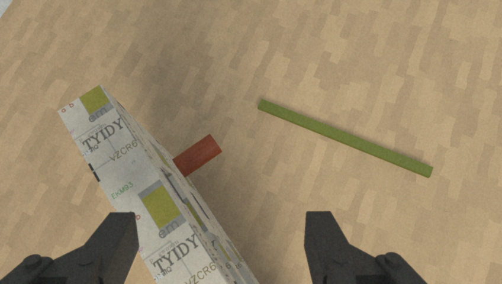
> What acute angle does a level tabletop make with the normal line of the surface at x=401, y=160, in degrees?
About 90°
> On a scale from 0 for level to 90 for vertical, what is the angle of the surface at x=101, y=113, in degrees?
About 0°
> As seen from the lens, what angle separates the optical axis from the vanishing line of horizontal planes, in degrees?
About 72°
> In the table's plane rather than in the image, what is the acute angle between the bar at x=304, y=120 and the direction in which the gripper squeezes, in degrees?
About 26°
